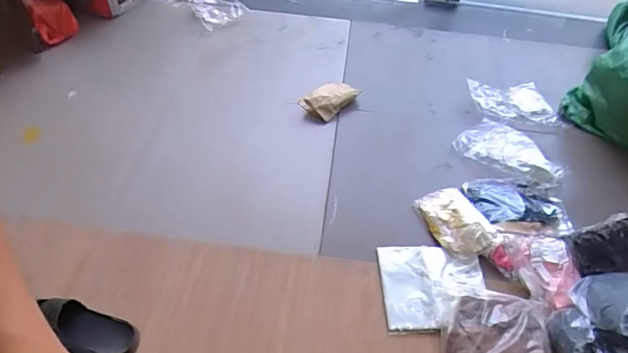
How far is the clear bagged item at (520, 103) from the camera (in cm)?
157.5
